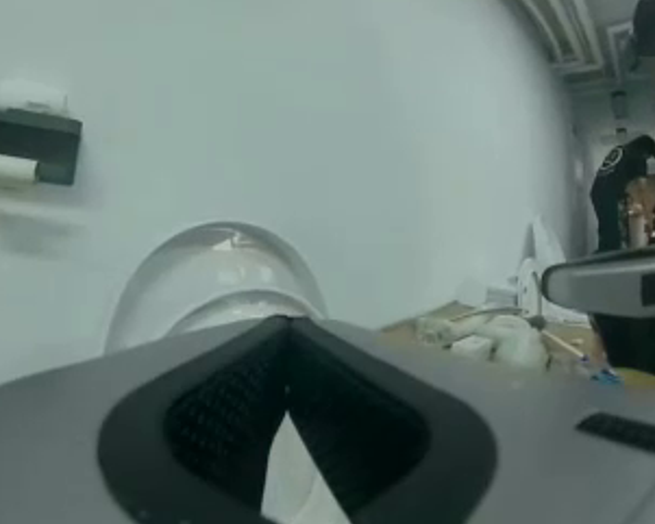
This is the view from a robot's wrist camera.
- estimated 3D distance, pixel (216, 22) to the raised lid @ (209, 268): 51.8 centimetres
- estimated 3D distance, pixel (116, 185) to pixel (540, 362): 96.2 centimetres
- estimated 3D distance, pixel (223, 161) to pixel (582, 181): 421.3 centimetres
